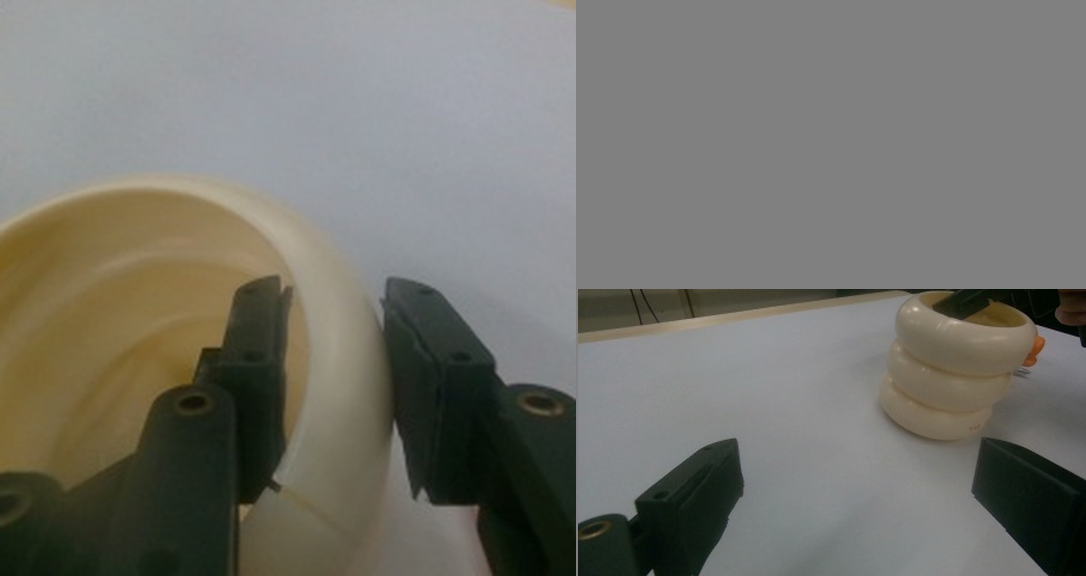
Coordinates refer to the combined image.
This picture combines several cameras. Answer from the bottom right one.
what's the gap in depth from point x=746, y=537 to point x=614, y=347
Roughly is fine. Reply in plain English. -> Approximately 15 centimetres.
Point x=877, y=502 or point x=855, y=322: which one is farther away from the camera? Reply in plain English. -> It's point x=855, y=322.
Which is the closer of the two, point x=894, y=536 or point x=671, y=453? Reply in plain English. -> point x=894, y=536
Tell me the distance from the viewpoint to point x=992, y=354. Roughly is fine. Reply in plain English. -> Looks like 17 centimetres.
